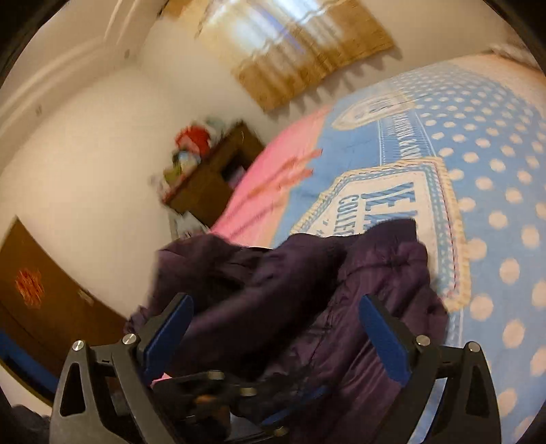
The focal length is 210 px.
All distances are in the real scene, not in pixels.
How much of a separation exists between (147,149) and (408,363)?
2455 mm

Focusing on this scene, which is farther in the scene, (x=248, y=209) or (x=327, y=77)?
(x=327, y=77)

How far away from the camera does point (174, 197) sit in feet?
5.758

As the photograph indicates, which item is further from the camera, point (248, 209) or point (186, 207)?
point (186, 207)

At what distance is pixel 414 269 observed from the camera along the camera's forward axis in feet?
0.587

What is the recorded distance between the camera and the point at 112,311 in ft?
4.277

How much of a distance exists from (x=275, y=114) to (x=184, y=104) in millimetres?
1250

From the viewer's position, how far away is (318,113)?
1.025 meters

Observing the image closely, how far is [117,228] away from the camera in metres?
1.525

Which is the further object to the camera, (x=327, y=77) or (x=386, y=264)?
(x=327, y=77)

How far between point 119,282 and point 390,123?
84.28 inches

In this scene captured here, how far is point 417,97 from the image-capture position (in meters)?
0.482

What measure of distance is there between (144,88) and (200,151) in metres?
1.281

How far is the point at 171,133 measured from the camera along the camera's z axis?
202.5cm

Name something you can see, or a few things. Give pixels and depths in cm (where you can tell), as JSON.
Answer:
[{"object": "purple padded jacket", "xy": [307, 279], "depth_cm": 23.8}, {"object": "curtained window", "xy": [297, 44]}, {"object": "brown desk", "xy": [212, 178], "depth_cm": 176.5}]

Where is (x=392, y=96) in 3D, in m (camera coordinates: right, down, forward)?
(0.458, -0.537, 0.596)

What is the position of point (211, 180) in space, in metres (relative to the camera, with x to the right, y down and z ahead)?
(-0.567, -0.473, 1.761)

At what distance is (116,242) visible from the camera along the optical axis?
1.506 meters
